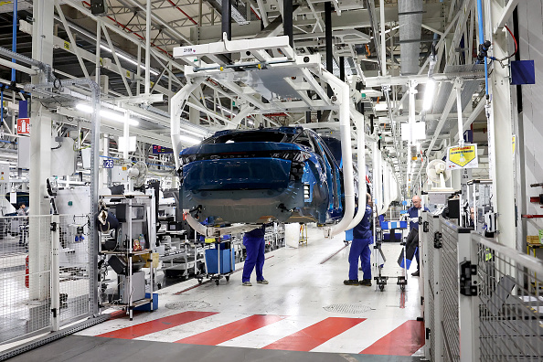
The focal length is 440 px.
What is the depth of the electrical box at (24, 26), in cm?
744.5
